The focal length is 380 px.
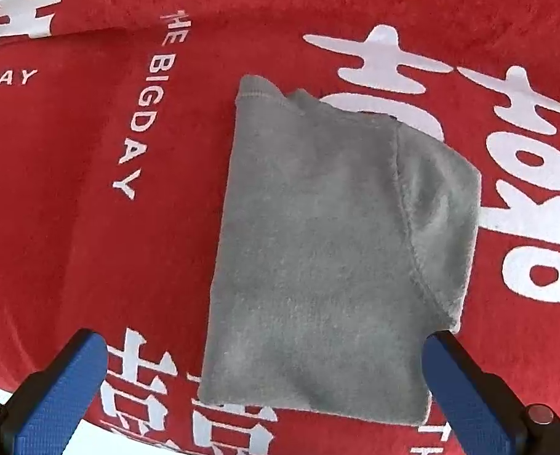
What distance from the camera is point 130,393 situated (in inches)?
13.78

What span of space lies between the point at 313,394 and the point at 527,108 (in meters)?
0.419

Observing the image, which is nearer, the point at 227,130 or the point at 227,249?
the point at 227,249

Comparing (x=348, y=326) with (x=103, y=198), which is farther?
(x=103, y=198)

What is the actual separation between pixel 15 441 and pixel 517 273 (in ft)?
1.366

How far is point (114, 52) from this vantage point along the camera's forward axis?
429mm

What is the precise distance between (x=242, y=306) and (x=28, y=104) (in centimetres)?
38.5

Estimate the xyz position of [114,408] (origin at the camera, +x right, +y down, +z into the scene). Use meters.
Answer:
(-0.181, 0.202, 0.359)

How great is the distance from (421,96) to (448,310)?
0.782ft

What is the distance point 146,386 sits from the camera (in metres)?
0.346

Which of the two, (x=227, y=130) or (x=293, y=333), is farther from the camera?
(x=227, y=130)

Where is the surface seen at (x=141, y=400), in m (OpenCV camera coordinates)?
(-0.142, 0.181, 0.349)

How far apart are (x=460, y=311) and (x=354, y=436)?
0.161 metres

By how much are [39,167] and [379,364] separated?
1.393 feet

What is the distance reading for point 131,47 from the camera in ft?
1.419

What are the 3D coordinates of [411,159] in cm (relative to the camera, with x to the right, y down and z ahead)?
(11.9, -6.1, 32.6)

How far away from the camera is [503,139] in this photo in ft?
1.242

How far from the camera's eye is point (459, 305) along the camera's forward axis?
29.5cm

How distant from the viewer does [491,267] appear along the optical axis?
34.3 cm

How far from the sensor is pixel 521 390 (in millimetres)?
317

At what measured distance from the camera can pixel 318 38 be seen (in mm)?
418
